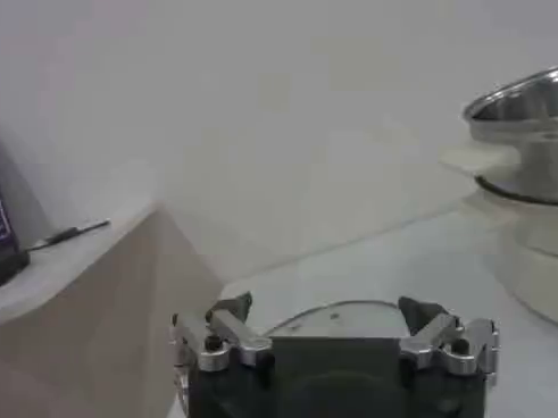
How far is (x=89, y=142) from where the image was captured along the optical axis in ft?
2.32

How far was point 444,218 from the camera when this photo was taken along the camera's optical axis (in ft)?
2.17

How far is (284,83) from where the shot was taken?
64.0 centimetres

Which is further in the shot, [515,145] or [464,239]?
[464,239]

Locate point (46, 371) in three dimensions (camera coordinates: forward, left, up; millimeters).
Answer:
(903, 535, -376)

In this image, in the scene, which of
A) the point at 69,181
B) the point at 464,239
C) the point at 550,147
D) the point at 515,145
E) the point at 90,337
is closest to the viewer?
the point at 550,147

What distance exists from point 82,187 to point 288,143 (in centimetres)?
40.2

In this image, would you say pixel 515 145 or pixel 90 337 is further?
pixel 90 337

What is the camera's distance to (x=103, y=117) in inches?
27.10

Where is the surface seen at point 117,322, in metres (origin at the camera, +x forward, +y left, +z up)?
(0.837, 0.347, -0.245)

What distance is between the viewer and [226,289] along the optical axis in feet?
2.53

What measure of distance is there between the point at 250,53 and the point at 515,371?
1.883 ft

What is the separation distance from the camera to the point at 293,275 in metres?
0.70

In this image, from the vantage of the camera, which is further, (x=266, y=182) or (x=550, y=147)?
(x=266, y=182)

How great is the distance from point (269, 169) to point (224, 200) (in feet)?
0.35

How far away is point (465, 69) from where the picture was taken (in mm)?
605

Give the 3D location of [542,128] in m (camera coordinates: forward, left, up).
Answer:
(0.270, -0.201, 0.061)

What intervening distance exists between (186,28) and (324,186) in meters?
0.35

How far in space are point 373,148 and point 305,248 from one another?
235 millimetres

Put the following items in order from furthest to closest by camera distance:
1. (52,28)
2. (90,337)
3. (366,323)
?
(90,337) > (52,28) > (366,323)

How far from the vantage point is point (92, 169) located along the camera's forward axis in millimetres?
725

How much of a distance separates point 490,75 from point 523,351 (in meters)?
0.46

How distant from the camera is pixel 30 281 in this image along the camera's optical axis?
0.46 m
